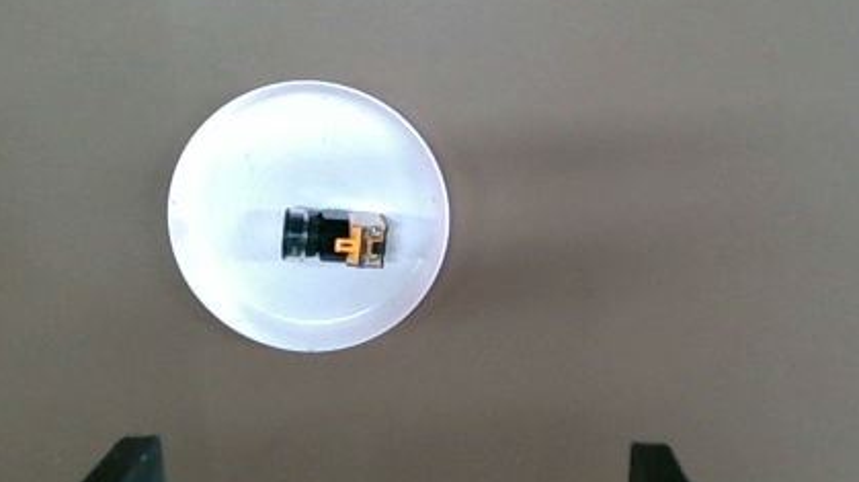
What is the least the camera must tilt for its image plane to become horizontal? 16 deg
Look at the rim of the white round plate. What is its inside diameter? 17.4 cm
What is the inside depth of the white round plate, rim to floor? 1.5 cm
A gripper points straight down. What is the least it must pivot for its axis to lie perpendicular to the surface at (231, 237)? 3 deg
